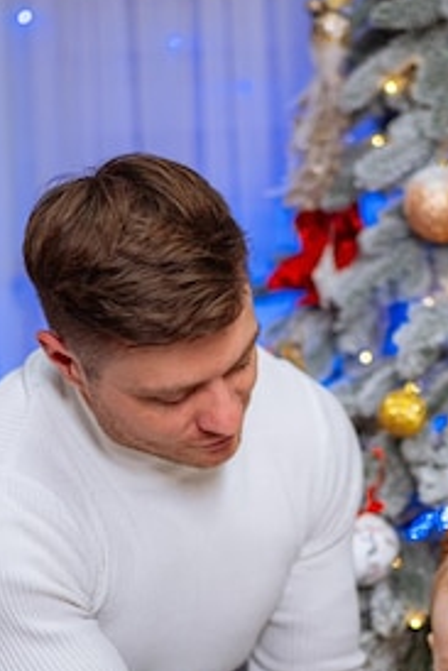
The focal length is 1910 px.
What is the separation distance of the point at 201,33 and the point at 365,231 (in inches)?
42.0

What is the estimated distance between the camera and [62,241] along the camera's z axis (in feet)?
6.39

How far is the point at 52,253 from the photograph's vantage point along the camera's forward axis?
6.42 feet

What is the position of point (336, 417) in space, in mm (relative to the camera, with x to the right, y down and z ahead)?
(141, 103, 2388)

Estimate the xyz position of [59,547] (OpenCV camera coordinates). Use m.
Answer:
(-0.18, 0.23, 2.06)

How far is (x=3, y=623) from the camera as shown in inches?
78.3

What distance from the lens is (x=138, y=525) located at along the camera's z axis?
2143mm

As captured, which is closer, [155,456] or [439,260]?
[155,456]

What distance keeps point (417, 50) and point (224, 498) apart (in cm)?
109

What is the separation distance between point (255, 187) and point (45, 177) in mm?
453

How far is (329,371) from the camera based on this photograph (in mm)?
3099

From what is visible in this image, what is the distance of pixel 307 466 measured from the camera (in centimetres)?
232

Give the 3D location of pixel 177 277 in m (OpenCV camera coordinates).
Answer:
(-0.05, -0.06, 1.91)

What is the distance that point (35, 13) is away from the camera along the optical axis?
13.2 feet

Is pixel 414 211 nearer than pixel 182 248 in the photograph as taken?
No

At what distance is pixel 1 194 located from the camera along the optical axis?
4.00m

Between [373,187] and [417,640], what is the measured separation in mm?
711

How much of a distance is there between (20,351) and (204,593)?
186 centimetres

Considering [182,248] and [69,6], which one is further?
[69,6]

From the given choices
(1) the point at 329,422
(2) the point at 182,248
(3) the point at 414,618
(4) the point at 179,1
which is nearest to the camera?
(2) the point at 182,248

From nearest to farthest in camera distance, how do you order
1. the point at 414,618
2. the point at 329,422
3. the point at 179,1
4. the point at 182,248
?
1. the point at 182,248
2. the point at 329,422
3. the point at 414,618
4. the point at 179,1

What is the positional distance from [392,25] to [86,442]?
114 cm

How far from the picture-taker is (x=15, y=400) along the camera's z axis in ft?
7.11
